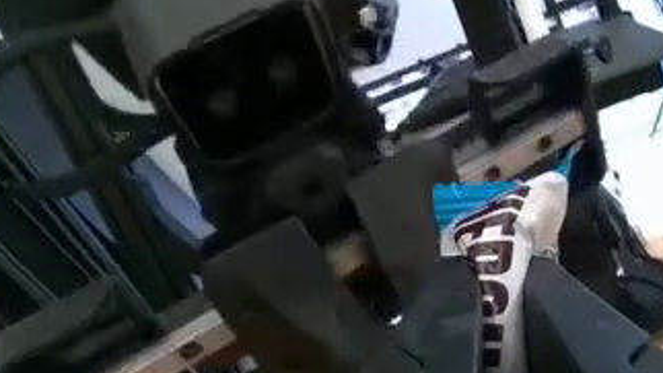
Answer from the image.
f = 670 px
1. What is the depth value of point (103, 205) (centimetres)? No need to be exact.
approximately 62 cm
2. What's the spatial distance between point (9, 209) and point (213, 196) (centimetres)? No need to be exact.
approximately 302 cm
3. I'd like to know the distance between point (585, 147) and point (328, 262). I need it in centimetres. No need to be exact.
approximately 10 cm
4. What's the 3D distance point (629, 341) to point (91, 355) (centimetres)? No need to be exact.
approximately 17 cm
